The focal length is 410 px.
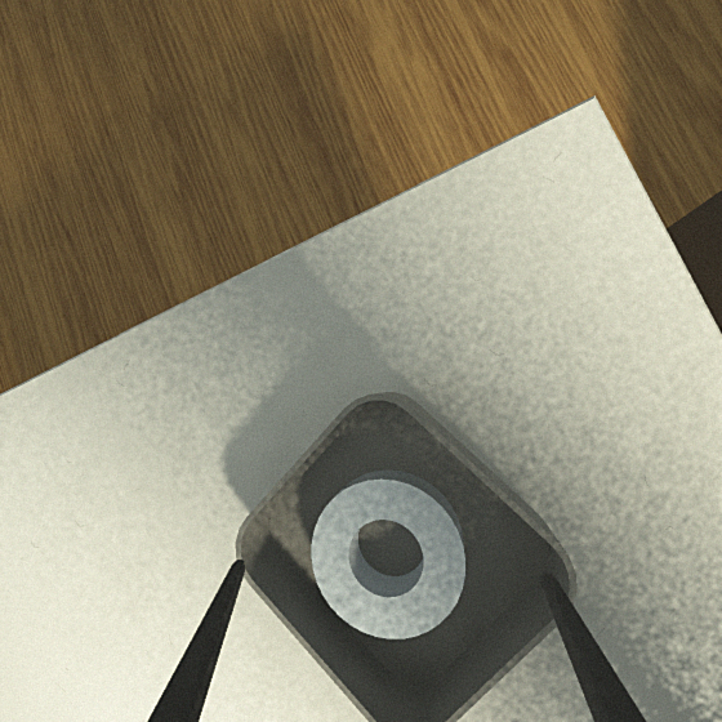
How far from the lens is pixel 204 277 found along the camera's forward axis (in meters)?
1.045

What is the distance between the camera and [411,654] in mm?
187

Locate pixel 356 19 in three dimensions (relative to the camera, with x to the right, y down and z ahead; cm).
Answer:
(-1.1, -82.7, 99.3)

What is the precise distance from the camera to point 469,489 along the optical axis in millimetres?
185

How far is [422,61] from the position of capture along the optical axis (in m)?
0.954

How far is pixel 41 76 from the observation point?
1187 mm

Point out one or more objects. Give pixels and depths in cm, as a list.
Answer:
- tray (486, 604): 18.1 cm

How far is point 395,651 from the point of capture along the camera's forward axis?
189 millimetres

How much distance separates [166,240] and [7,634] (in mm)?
1009

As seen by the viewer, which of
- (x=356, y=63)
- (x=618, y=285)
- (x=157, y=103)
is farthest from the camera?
(x=157, y=103)

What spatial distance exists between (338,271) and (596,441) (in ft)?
0.466

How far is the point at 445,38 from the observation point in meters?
0.945

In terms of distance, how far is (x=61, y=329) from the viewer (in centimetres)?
113.0

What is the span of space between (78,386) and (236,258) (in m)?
0.852

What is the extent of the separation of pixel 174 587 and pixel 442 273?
8.39 inches

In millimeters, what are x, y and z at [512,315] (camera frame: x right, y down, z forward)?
(70, -21, 188)

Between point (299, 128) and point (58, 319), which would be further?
point (58, 319)

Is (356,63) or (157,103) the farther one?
(157,103)
